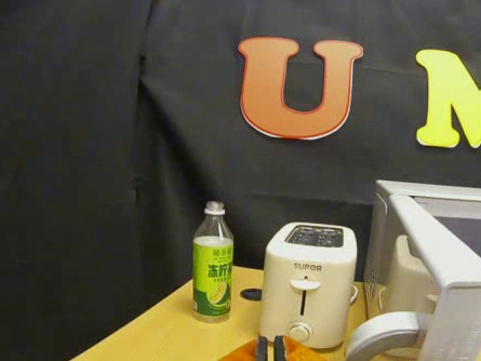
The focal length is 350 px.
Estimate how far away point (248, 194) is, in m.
0.827
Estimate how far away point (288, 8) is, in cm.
81.8
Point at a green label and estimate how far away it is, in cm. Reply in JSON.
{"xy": [212, 258], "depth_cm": 47.1}
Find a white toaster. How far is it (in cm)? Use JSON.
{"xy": [312, 250], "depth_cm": 42.4}
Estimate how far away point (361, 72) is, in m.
0.801
